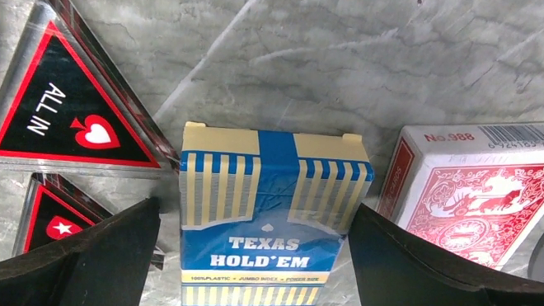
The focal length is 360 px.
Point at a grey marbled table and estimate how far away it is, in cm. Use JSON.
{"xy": [370, 40], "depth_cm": 11.3}
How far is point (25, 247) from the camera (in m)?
0.15
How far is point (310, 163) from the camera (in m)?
0.12
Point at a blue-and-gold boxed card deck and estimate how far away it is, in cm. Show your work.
Position in the image: (271, 222)
Edges: (179, 214), (346, 227)
Size in pixels = √((346 − 179)² + (227 − 214)²) = 168 px
Actual size ≈ 6.3 cm
Distance = focal length × actual size ÷ size in pixels = 360 × 6.3 ÷ 168 = 13.5 cm
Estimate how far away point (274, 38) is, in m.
0.11
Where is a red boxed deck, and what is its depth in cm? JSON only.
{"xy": [485, 189], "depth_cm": 13.5}
